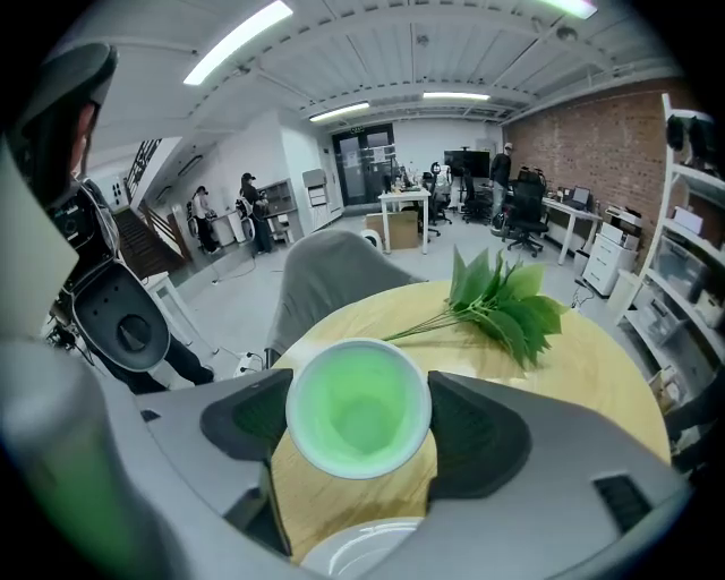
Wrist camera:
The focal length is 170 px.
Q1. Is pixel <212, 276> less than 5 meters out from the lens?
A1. yes

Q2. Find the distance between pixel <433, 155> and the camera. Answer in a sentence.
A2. Along the camera's viewing axis, pixel <433, 155> is 3.86 meters out.

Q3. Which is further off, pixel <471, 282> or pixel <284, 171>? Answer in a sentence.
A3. Between pixel <284, 171> and pixel <471, 282>, the one that lies farther from the camera is pixel <284, 171>.

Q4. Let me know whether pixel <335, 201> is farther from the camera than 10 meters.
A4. no

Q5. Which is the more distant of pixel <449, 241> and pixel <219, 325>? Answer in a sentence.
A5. Between pixel <449, 241> and pixel <219, 325>, the object deeper in the scene is pixel <449, 241>.

